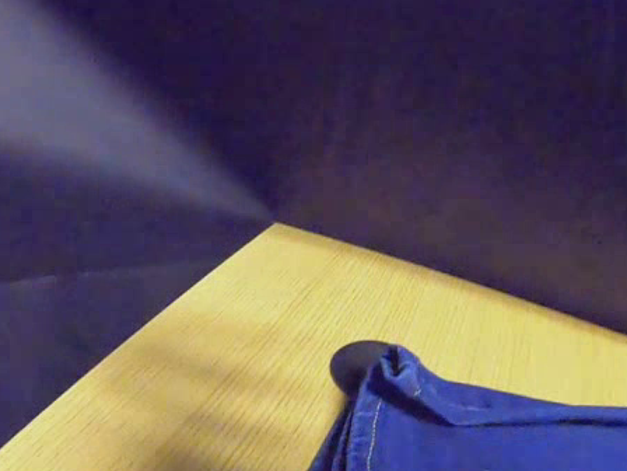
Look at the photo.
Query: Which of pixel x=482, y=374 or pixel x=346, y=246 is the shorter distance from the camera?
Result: pixel x=482, y=374
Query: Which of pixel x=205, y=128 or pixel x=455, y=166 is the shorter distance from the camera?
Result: pixel x=455, y=166
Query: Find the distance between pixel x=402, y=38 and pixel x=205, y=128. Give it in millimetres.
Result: 155
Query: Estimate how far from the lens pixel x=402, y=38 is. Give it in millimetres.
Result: 208
